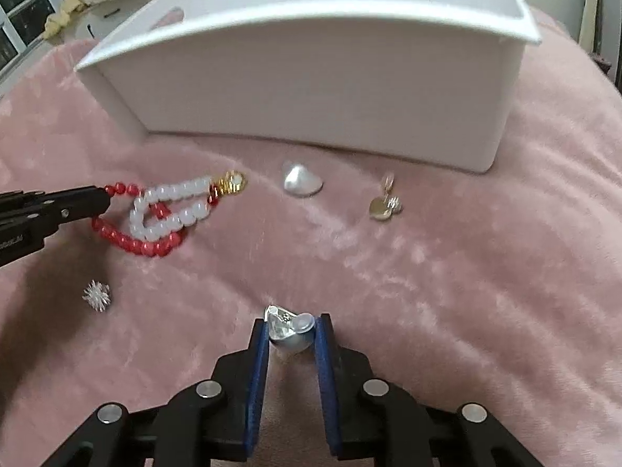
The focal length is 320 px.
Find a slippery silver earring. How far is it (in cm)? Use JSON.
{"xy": [288, 331], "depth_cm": 12.1}
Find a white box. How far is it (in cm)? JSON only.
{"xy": [320, 68], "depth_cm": 13.9}
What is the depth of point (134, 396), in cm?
14.6
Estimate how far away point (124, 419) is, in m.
0.061
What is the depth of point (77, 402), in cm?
15.0
